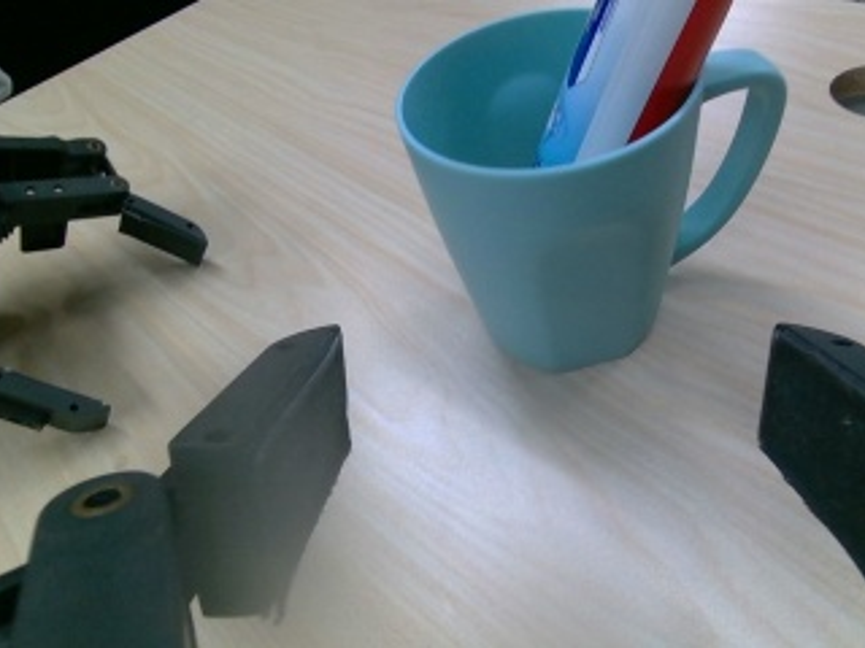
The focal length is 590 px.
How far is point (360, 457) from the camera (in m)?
0.214
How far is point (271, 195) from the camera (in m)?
0.326
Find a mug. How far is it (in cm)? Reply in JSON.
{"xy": [579, 230], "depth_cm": 15.7}
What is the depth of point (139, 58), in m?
0.482
